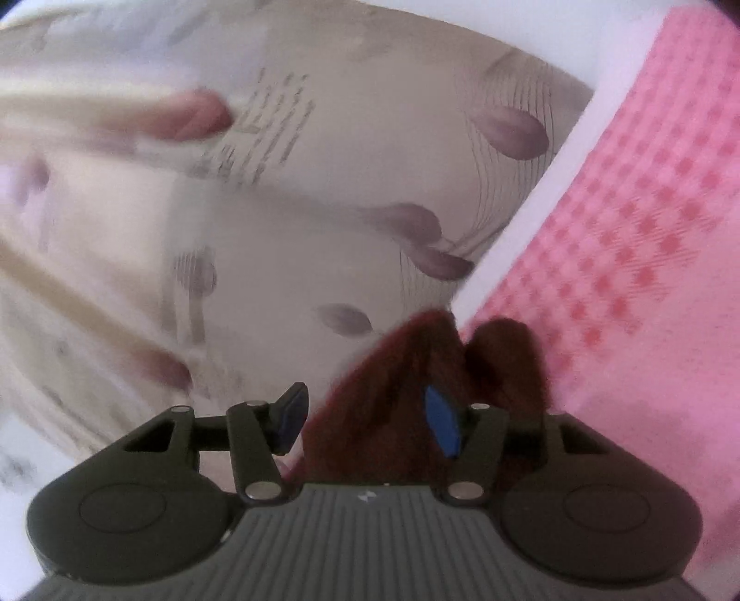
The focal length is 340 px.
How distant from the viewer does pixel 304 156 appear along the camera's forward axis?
311 millimetres

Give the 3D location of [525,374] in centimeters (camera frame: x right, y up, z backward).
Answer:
(9.4, -4.0, -17.8)

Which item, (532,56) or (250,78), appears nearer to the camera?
(532,56)

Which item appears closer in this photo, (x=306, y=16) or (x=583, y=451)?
(x=583, y=451)

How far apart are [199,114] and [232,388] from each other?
17.33 inches

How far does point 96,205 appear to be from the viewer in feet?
1.355

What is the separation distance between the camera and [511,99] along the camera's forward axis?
0.275 metres

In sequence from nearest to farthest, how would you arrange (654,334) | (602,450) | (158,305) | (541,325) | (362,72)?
(602,450) → (654,334) → (541,325) → (362,72) → (158,305)

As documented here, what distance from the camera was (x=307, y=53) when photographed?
0.273m

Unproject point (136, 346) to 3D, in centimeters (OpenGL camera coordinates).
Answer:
(-39.9, -7.4, -50.7)

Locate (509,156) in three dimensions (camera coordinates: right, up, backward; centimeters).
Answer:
(15.4, 15.5, -30.9)

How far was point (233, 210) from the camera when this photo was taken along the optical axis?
0.394m

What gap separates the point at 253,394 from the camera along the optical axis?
570 millimetres

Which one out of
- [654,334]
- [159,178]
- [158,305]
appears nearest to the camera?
[654,334]

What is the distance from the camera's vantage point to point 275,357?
53.5 cm

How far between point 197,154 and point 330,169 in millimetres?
144

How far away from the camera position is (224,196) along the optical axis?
38.3 cm

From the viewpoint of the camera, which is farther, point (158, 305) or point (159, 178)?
point (158, 305)

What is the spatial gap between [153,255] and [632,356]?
57.0 centimetres

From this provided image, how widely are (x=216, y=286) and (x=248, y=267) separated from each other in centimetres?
6.9

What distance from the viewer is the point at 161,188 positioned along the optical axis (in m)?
0.385

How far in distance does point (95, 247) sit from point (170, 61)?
35.4cm

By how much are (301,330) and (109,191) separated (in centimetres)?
38.2
